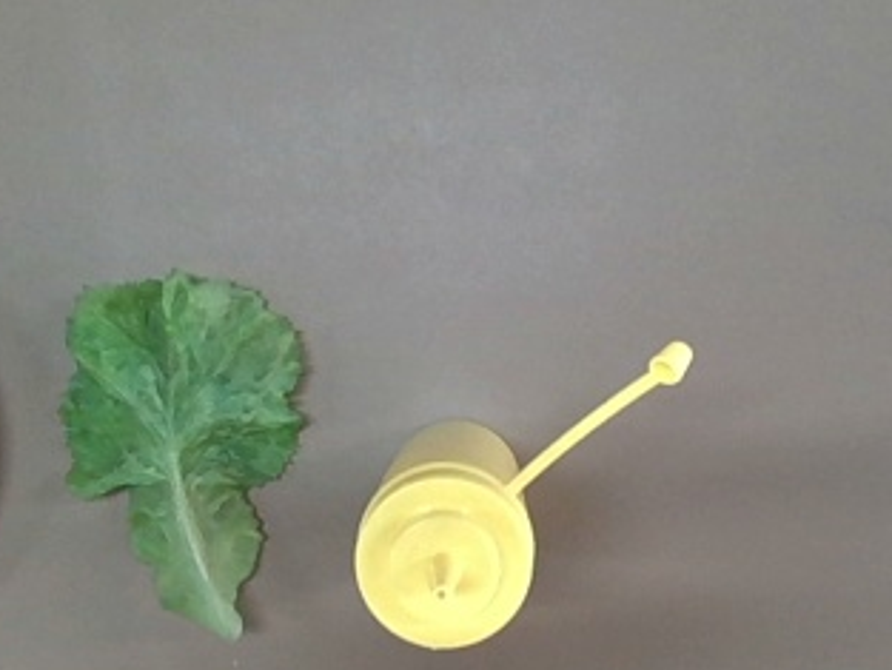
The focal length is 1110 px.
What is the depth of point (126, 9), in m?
0.516
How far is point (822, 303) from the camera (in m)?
0.527
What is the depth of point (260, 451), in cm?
53.5
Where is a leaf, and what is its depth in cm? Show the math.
Pixel: (183, 420)
Opposite edges: (162, 602), (194, 278)
Span in pixels = √((194 - 162)² + (602 - 278)²) = 326 px
Real span ≈ 15.8 cm
Depth = focal length × real span / span in pixels = 1110 × 15.8 / 326 = 53.8 cm
